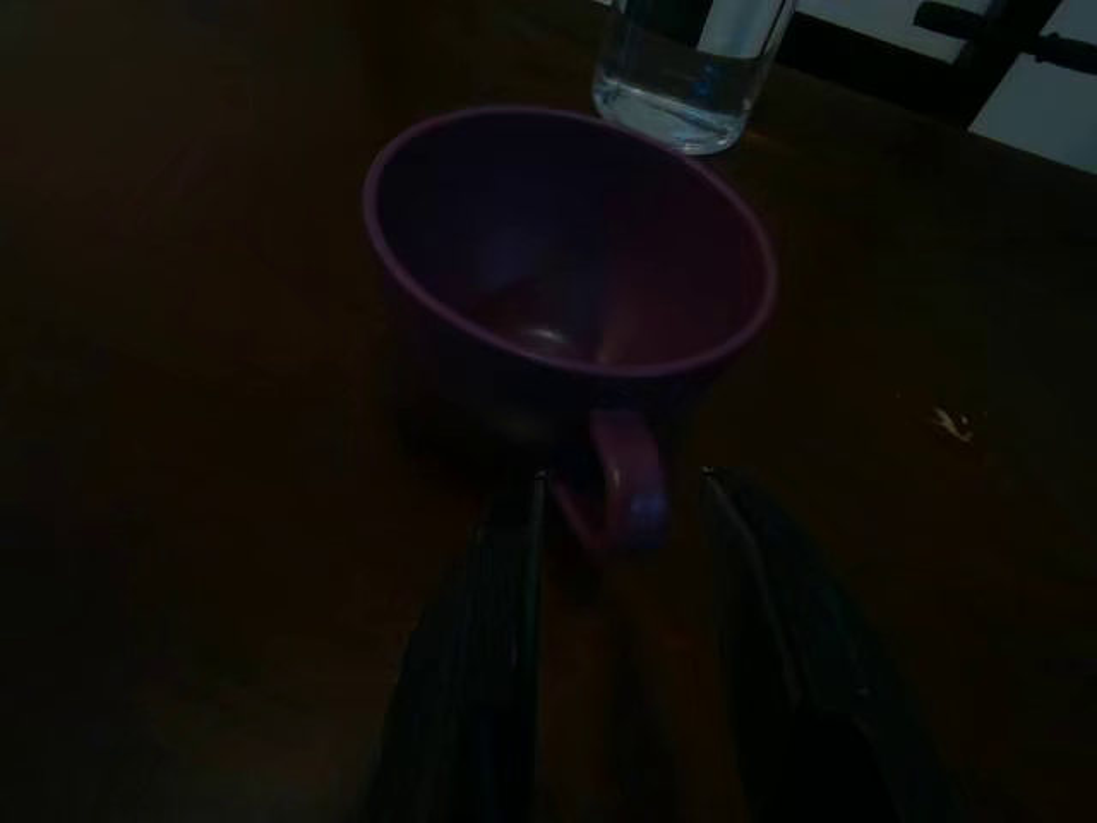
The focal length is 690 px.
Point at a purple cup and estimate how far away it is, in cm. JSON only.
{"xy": [580, 275], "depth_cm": 20.0}
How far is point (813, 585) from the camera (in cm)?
7.6
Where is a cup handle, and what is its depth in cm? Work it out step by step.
Position in the image: (629, 527)
Edge pixels: (596, 412), (619, 554)
Size in the image = sqrt((619 - 596)**2 + (554 - 412)**2) = 144 px
Real size ~ 2.7 cm
Depth = focal length * real size / size in the image = 690 * 2.7 / 144 = 12.9 cm
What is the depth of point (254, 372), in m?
0.191
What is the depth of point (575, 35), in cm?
35.0
